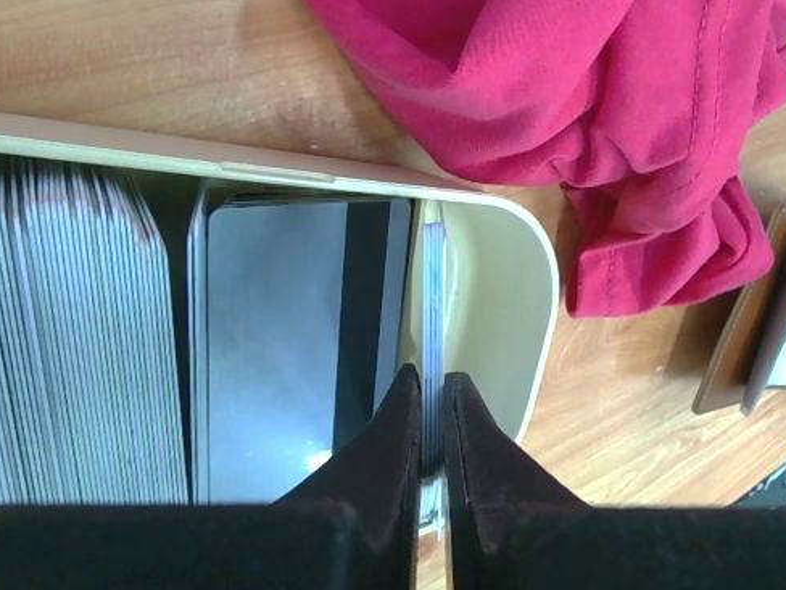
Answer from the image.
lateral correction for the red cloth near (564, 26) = Right.
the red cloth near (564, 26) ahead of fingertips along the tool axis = 54 millimetres.
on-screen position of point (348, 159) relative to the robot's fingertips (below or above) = Above.
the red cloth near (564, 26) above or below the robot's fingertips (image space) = Above.
